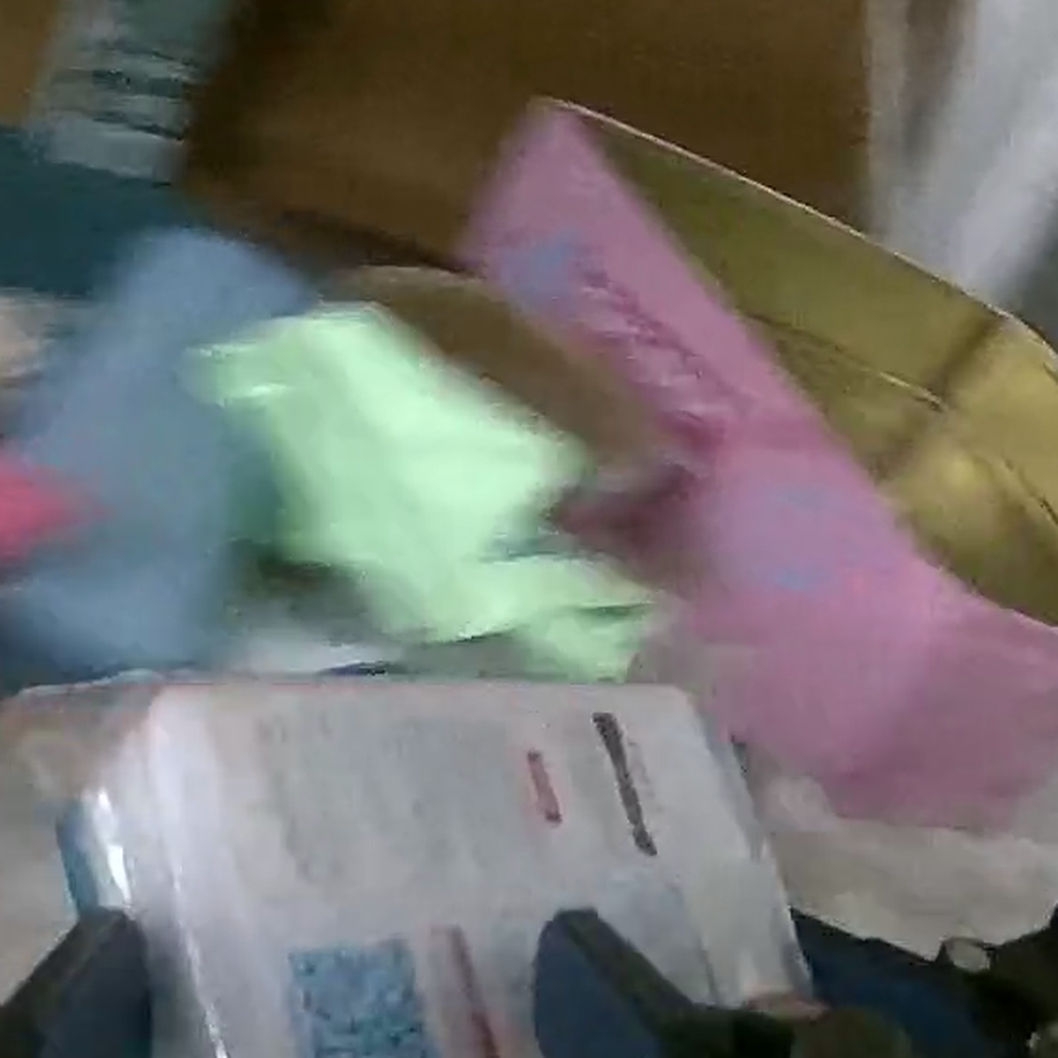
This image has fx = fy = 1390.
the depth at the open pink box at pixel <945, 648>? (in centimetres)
28.9
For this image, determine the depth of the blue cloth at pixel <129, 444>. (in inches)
10.2
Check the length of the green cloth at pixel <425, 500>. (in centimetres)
11.1
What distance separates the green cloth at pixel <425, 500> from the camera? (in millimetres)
276
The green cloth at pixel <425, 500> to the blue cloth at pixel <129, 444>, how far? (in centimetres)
6.0
